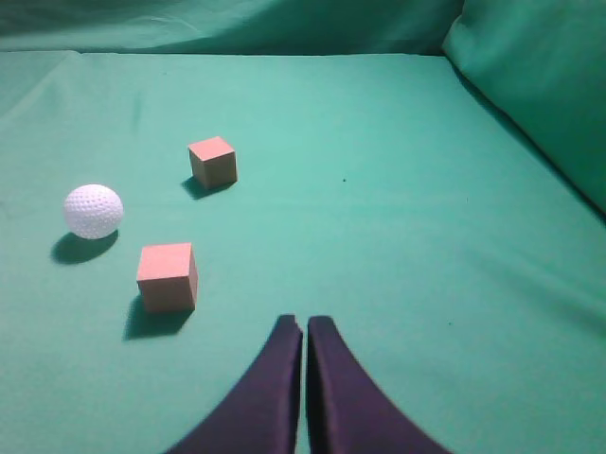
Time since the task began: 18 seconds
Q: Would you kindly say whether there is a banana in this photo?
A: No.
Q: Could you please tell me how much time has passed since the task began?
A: 18 seconds
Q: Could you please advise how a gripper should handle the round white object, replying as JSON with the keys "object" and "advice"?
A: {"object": "round white object", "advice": "Please centre the fingers on either side of it and close them gently, as it may roll if nudged."}
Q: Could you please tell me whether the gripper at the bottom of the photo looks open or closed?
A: It looks closed.
Q: does the ball near (93, 211) sit closer to the lens than the surface at (589, 76) does
(yes/no)
A: yes
Q: Is the surface at (336, 314) more than 700 millimetres from where the picture was taken? (yes/no)
A: no
